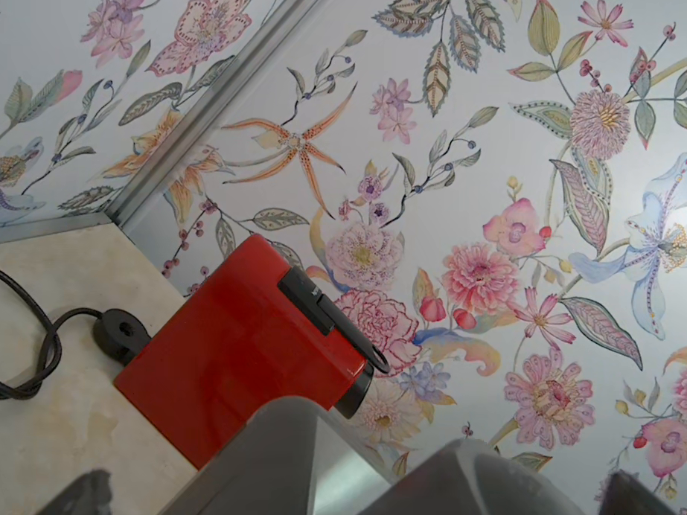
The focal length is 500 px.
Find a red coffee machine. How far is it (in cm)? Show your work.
Pixel: (257, 340)
Endpoints: (180, 450), (326, 297)
Apparent size = √((326 - 180)² + (450 - 297)²) = 211 px
Real size ≈ 21.2 cm
Depth = focal length × real size / apparent size = 500 × 21.2 / 211 = 50.2 cm
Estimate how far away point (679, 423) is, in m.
0.804
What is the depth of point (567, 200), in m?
0.784
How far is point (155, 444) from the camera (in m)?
0.503
